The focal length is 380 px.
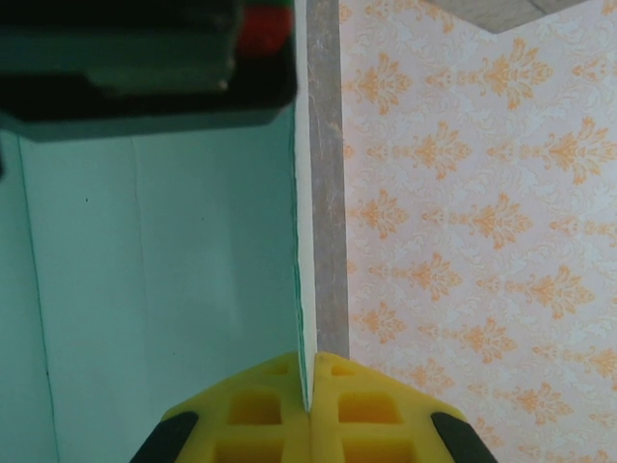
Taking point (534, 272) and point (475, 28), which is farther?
point (534, 272)

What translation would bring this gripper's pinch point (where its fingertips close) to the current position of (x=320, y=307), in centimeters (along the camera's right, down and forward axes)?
(0.8, 4.5, 28.9)

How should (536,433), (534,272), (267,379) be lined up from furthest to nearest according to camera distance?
1. (536,433)
2. (534,272)
3. (267,379)

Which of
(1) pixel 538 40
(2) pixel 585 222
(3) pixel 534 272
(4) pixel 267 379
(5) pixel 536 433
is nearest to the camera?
(4) pixel 267 379

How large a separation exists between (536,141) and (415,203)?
129 mm

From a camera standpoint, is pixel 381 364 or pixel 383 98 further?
pixel 381 364

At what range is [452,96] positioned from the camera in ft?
1.21

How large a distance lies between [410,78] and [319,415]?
378mm

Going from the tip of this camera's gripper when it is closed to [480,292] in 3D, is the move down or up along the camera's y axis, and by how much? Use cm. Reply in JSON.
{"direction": "down", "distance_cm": 3.7}

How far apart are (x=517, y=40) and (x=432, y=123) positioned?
0.328ft

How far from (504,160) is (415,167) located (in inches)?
3.42

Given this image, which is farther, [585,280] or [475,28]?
[585,280]

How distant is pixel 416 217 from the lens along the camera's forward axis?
16.60 inches

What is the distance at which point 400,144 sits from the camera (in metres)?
0.40

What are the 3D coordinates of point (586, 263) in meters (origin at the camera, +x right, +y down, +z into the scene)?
(0.271, 0.035, 0.368)

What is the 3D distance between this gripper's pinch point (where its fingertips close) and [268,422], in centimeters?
2.3

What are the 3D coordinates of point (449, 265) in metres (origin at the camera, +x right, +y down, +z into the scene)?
(0.155, 0.042, 0.424)

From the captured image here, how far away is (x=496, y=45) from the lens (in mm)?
343

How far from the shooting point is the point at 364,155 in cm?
42.3

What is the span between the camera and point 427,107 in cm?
38.2

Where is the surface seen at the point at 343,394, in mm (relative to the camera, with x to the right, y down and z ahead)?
(6, 31, 71)

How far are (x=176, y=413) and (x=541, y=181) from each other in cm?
39.4

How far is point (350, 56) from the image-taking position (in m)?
0.40

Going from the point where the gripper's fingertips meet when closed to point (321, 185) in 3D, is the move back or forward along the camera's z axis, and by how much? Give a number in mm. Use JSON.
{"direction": "forward", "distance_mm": 267}

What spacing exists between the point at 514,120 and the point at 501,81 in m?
0.04

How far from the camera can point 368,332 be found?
0.49m

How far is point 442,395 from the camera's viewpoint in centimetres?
48.0
